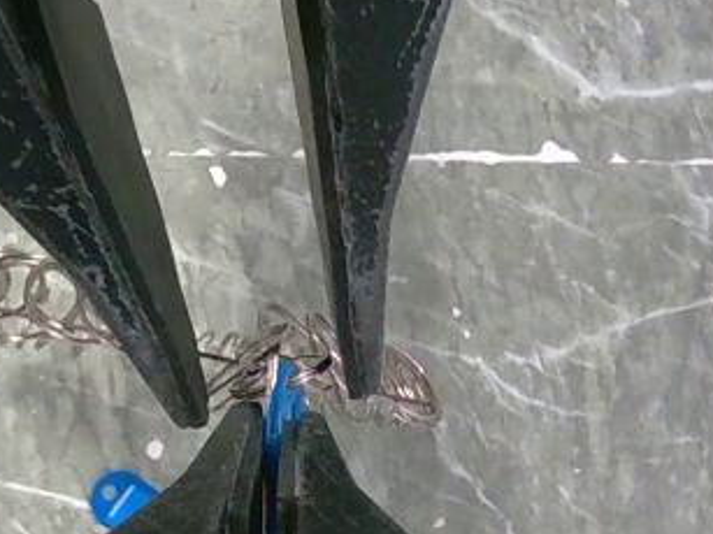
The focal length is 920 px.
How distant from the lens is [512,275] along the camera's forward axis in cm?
42.3

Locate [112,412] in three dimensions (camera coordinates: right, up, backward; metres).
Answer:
(-0.094, -0.056, -0.347)

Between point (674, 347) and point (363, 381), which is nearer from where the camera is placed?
point (363, 381)

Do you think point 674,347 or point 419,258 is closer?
point 419,258

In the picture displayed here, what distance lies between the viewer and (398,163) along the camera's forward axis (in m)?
0.12

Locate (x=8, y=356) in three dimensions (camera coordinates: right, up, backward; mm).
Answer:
(-130, -33, -334)

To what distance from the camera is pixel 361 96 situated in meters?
0.11

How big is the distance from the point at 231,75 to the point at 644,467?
10.59 inches

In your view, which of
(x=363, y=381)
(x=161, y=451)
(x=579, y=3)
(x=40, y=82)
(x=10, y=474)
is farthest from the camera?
(x=579, y=3)

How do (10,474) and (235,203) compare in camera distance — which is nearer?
(10,474)

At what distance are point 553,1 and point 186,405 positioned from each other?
1.152ft

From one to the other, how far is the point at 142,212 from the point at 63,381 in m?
0.22

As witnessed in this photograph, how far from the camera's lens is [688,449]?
1.497 feet

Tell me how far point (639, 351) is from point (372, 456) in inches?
5.88

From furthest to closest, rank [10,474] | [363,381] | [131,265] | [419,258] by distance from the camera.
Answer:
[419,258] → [10,474] → [363,381] → [131,265]

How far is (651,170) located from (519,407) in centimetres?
13.9

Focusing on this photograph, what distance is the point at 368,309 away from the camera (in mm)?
141

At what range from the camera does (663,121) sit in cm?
46.5

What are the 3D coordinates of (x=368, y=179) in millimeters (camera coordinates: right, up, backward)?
(1, 11, -122)

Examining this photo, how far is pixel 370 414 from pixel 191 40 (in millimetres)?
169

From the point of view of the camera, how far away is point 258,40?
1.256 ft

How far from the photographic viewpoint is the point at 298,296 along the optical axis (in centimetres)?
38.2

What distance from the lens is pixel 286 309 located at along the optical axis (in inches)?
14.90
